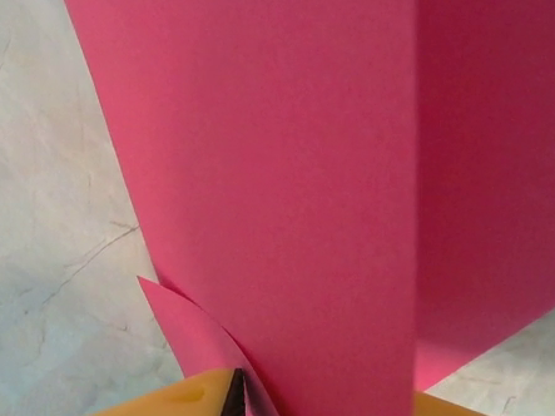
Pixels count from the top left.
<question>Tell me if pixel (115, 293) is beyond 28 cm from the camera. Answer yes or no.</question>
<answer>no</answer>
<question>Looking at this photo, what's the depth of pixel (75, 43)? Tell me briefly.</question>
<answer>I'd estimate 11.0 cm.</answer>
<question>Give me the depth of pixel (117, 280). Tell me briefly.</question>
<answer>It's roughly 14.1 cm from the lens.</answer>
<question>what depth is pixel (206, 188) at
Tell me briefly.</question>
<answer>It's roughly 9.3 cm from the lens.</answer>
<question>How far are pixel (1, 209) and pixel (75, 43) from each other? Tell me briefly.</question>
<answer>Roughly 7.1 cm in a straight line.</answer>
<question>I need to know which is nearer the camera, pixel (519, 171) or pixel (1, 209). Tell me briefly.</question>
<answer>Pixel (519, 171) is nearer.</answer>
<question>What distance is pixel (553, 44) from the camera at? Tell me briefly.</question>
<answer>About 6.8 cm from the camera.</answer>
